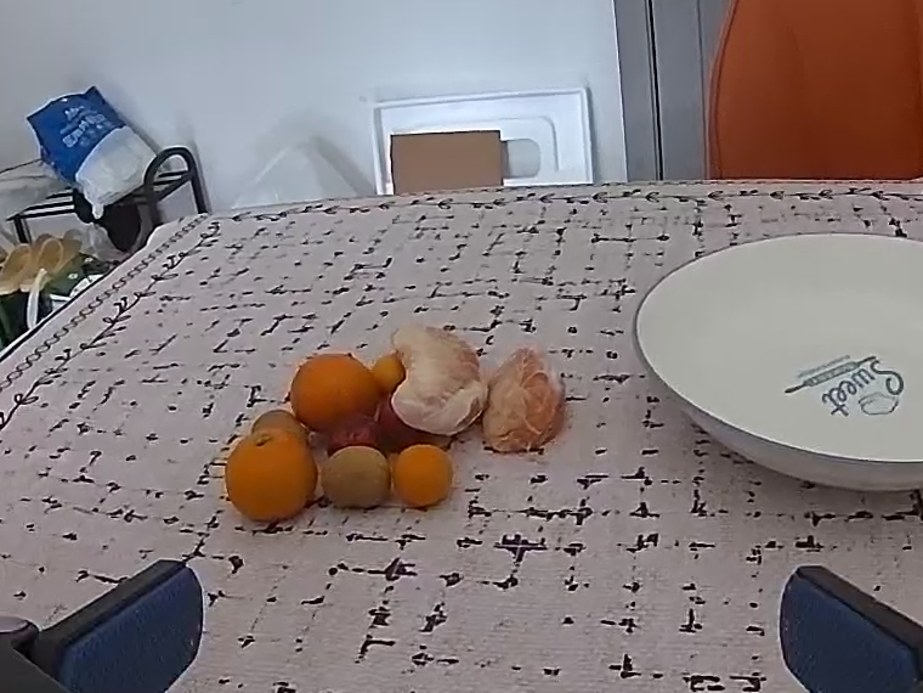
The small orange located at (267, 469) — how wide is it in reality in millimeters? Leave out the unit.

38

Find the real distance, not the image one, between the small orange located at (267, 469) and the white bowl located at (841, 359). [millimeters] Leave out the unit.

267

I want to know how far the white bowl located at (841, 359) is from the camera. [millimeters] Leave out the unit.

412

